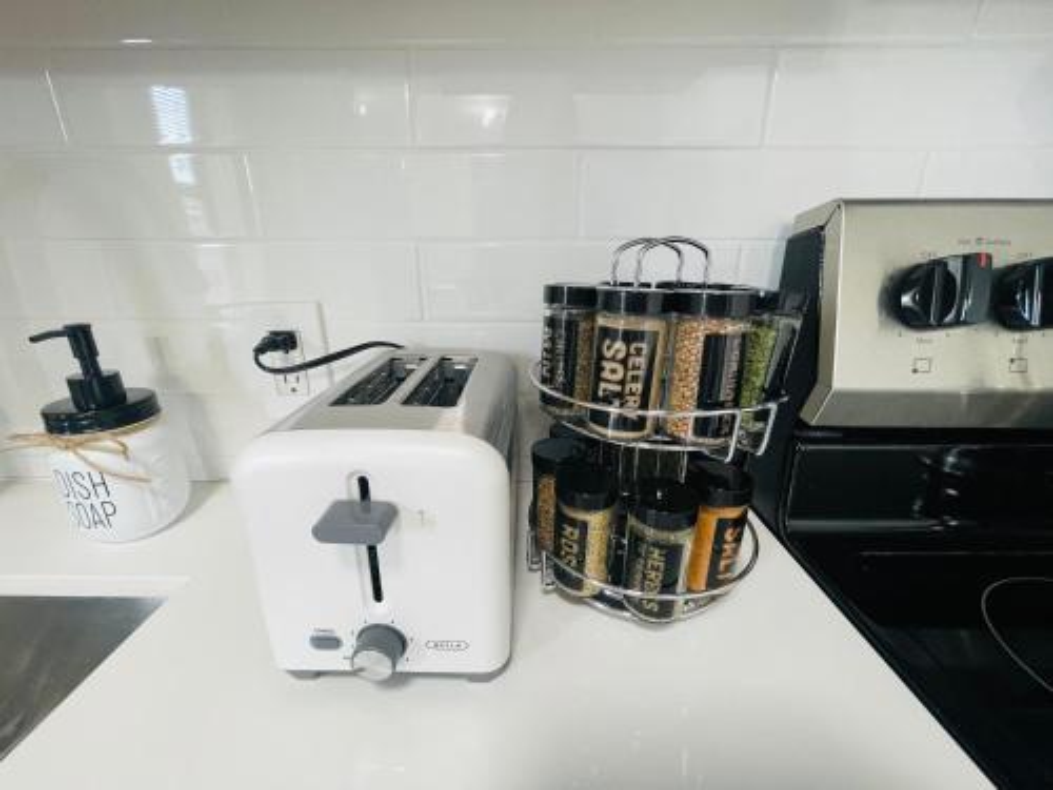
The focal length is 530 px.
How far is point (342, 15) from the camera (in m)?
0.458
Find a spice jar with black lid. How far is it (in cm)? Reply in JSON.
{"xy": [708, 361], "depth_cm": 33.8}
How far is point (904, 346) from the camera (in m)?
0.404
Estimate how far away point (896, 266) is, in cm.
40.0
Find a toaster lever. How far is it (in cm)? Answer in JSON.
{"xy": [354, 523], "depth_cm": 27.3}
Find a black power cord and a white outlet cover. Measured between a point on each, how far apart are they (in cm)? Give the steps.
Black power cord: pixel (293, 342), depth ≈ 53.9 cm
White outlet cover: pixel (253, 329), depth ≈ 54.0 cm
Difference in the image plane ≈ 4.3 cm
Depth difference = 54.0 − 53.9 = 0.1 cm
Straight-line distance = √(difference in the image plane² + depth difference²) = √(4.3² + 0.1²) = 4.3 cm
